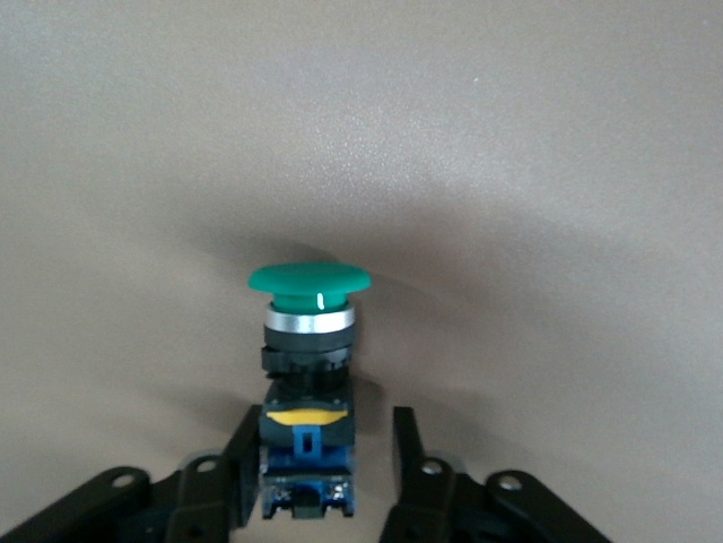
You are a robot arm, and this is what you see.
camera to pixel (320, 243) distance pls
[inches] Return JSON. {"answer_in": 6.3}
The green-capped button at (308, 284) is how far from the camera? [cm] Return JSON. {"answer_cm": 12.8}
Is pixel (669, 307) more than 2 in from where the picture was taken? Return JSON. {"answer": true}
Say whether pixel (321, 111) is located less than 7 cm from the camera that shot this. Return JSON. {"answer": false}
